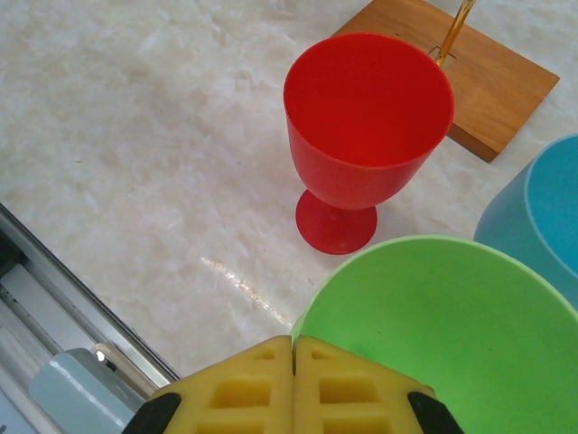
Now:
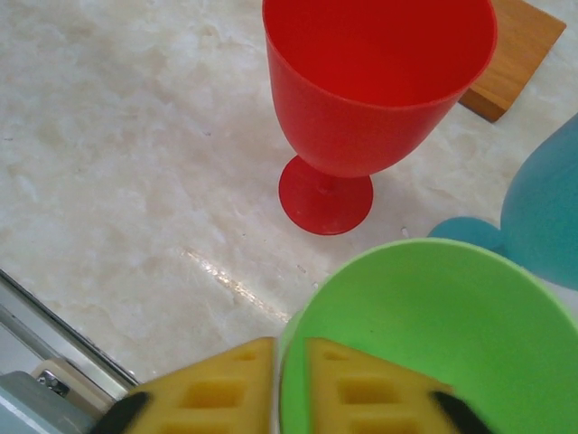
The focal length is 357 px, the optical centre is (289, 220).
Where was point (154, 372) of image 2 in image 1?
[184, 361]
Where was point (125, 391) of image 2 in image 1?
[160, 374]
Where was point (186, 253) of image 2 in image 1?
[215, 263]
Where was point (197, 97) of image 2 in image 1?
[231, 131]
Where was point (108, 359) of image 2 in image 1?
[147, 346]
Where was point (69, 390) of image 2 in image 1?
[116, 368]
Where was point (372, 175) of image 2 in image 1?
[376, 206]
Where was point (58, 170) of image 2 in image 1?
[115, 188]
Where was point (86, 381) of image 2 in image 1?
[129, 362]
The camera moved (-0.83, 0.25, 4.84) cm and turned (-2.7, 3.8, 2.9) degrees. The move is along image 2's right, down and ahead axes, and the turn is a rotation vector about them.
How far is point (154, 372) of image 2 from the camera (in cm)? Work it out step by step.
Same point in image 1: (184, 361)
Lens distortion: small
Without the rotation = (184, 361) rotated by (2.7, -3.8, -2.9) degrees = (167, 350)
Disparity in y = 350 − 372 = -22 px
Pixels from centre = 350 − 220 = 130 px
Depth = (focal length × move down − pixels from centre × move ahead) ÷ disparity = (357 × 0.25 − 130 × 4.84) ÷ (-22) = (89.25 − 629.2) ÷ (-22) = -539.95 ÷ (-22) = 24.5 cm
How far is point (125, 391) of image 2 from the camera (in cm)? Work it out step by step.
Same point in image 1: (160, 374)
Lens distortion: small
Without the rotation = (160, 374) rotated by (2.7, -3.8, -2.9) degrees = (143, 365)
Disparity in y = 365 − 391 = -26 px
Pixels from centre = 365 − 220 = 145 px
Depth = (focal length × move down − pixels from centre × move ahead) ÷ disparity = (357 × 0.25 − 145 × 4.84) ÷ (-26) = (89.25 − 701.8) ÷ (-26) = -612.55 ÷ (-26) = 23.6 cm
